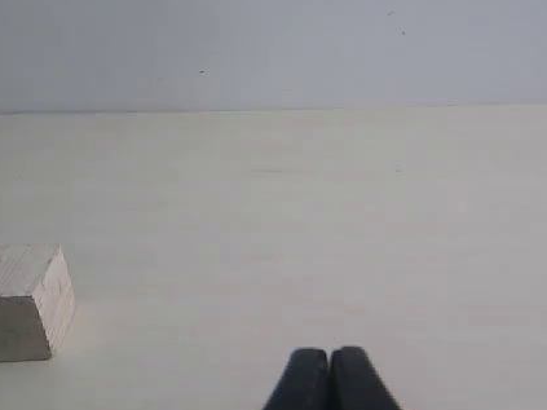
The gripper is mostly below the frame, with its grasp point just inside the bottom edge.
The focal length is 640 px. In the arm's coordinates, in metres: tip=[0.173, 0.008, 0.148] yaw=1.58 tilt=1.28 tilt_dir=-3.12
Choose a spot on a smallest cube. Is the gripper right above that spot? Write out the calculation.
Smallest cube: pixel (10, 302)
Spot straight below the gripper: below the picture
Gap right in the picture ~ -0.173 m
Gap up in the picture ~ 0.181 m
Picture right, in the arm's axes = (cos(yaw), sin(yaw)) = (cos(1.58), sin(1.58)) = (-0.009, 1.000)
Picture up, in the arm's axes = (-sin(yaw), cos(yaw)) = (-1.000, -0.009)
Move = gap right * picture right + gap up * picture up = -0.173 * (-0.009, 1.000) + 0.181 * (-1.000, -0.009) = (-0.179, -0.175) m
New position = tip + move = (0.173, 0.008) + (-0.179, -0.175) = (-0.006, -0.167) m
Length of the move = sqrt((-0.179)**2 + (-0.175)**2) = 0.250 m
Lined up (within 0.02 m)? 0.250 >= 0.02, so no
